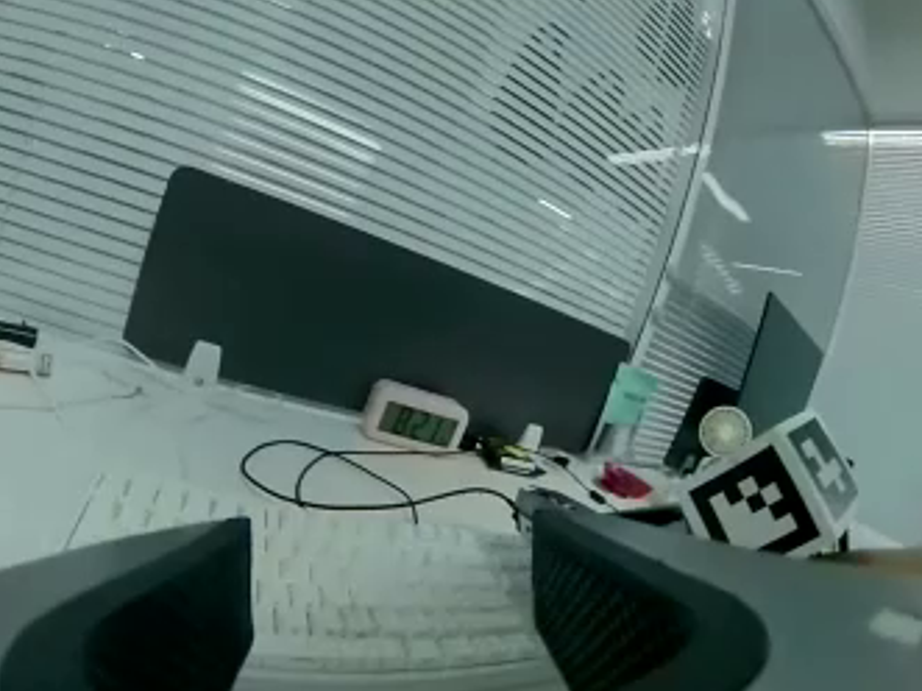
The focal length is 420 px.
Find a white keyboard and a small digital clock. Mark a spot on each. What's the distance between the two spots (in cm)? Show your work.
White keyboard: pixel (366, 608), depth ≈ 23.2 cm
Small digital clock: pixel (416, 419), depth ≈ 55.2 cm
Difference across the image ≈ 6.1 cm
Depth difference = 55.2 - 23.2 = 32.0 cm
Distance = √(difference across the image² + depth difference²) = √(6.1² + 32.0²) = 32.6 cm
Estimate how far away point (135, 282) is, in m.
0.483
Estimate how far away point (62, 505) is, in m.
0.224
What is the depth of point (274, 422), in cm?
48.5
